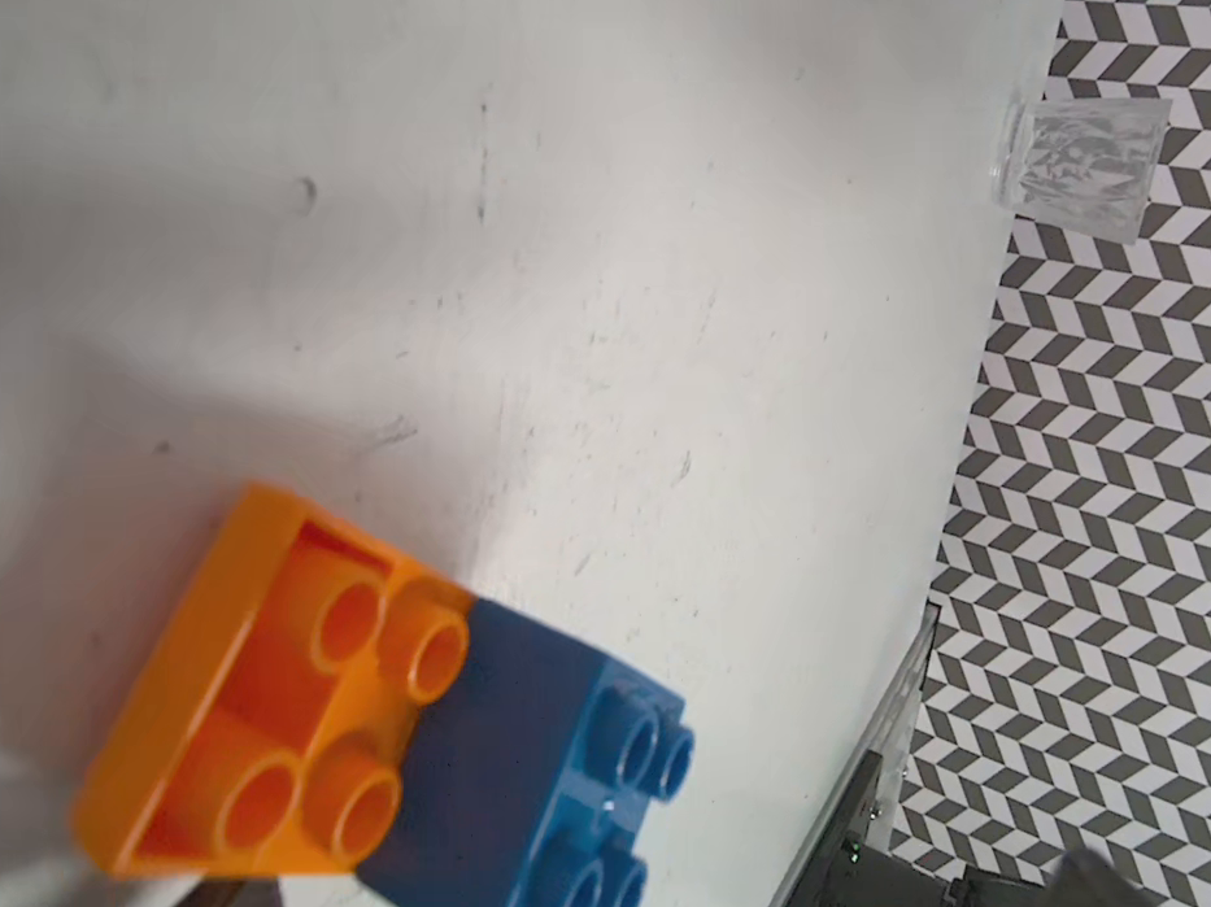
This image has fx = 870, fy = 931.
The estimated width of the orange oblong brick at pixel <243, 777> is 30 millimetres.
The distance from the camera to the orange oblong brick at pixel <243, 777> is 82 millimetres.
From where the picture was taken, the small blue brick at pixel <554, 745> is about 104 millimetres away.
